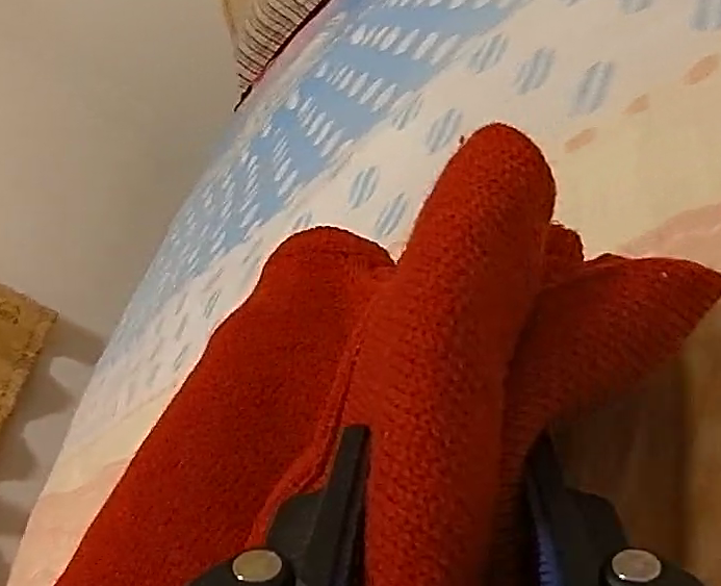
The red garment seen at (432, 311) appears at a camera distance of 9.6 cm.
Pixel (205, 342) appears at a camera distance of 52.8 cm.
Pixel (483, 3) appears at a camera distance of 44.1 cm.
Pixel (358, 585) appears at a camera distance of 7.7 cm.
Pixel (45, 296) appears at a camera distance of 191.6 cm.
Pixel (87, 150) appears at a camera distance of 216.7 cm.
